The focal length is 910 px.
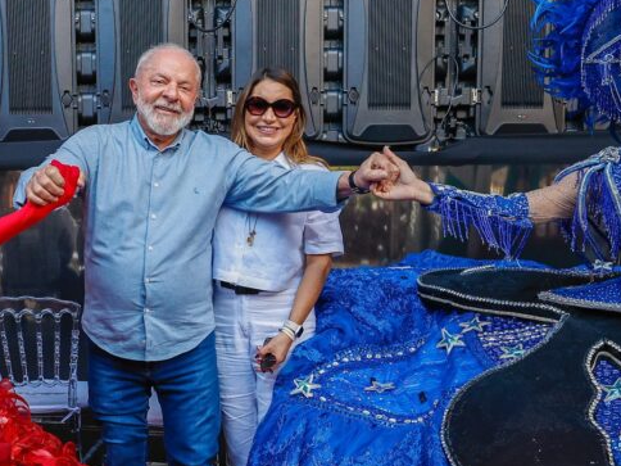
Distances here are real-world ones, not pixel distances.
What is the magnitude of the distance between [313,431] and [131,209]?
2.99 ft

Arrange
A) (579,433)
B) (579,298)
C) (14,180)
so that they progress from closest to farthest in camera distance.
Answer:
(579,433), (579,298), (14,180)

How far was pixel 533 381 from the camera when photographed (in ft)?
7.17

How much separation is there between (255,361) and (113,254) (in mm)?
567

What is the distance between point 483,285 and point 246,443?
0.92 meters

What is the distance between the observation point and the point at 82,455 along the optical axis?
148 inches

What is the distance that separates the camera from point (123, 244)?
270cm

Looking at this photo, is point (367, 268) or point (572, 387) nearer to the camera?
point (572, 387)

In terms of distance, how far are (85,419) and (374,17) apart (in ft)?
8.40

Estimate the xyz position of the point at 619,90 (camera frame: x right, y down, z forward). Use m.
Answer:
(0.84, -0.39, 2.56)

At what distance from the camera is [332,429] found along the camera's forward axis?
2.22 metres

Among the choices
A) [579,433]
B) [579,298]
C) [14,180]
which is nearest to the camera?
[579,433]

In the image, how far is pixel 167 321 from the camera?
2.72 m

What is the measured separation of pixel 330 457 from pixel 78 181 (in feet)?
3.27

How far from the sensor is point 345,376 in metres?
2.43

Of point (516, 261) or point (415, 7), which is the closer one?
point (516, 261)

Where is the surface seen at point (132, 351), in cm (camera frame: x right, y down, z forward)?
(-54, 36, 274)

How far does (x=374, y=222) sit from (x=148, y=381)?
1881 millimetres

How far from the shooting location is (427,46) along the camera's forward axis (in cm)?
496

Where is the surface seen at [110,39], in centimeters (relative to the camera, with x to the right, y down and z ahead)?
(-106, -103, 483)

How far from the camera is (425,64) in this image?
16.3ft

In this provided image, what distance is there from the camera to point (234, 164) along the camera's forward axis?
9.29 feet

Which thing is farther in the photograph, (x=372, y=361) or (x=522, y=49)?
(x=522, y=49)
